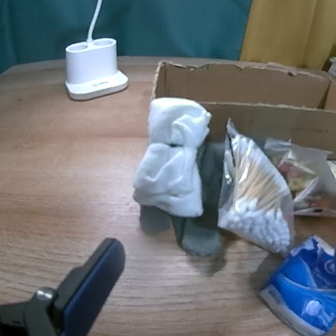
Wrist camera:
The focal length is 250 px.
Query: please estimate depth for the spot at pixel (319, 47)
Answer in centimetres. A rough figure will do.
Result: 51 centimetres
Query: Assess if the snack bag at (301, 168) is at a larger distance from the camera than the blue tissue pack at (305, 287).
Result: yep
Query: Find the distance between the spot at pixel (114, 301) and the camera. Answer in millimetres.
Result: 155 millimetres
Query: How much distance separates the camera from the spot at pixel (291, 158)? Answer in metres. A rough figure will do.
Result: 0.21 metres
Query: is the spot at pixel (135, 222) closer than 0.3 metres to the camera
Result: yep
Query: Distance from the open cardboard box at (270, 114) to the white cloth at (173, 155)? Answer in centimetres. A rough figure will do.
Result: 11 centimetres
